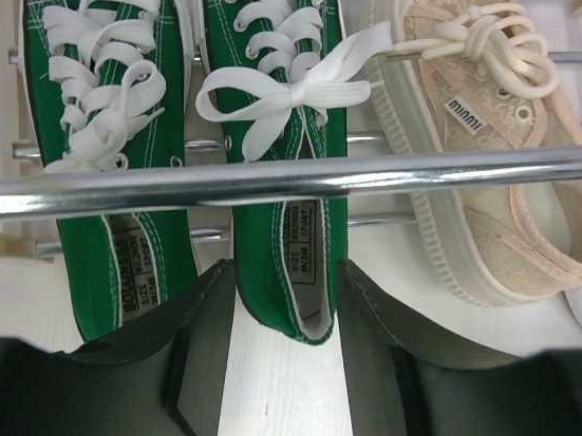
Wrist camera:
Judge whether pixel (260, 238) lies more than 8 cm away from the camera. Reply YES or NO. YES
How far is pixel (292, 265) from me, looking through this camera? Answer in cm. 19.9 cm
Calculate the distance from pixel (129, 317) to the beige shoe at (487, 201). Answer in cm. 18.7 cm
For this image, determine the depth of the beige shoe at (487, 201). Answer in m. 0.220 m
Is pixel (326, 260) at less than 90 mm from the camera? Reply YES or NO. NO
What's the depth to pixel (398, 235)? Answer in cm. 30.6 cm
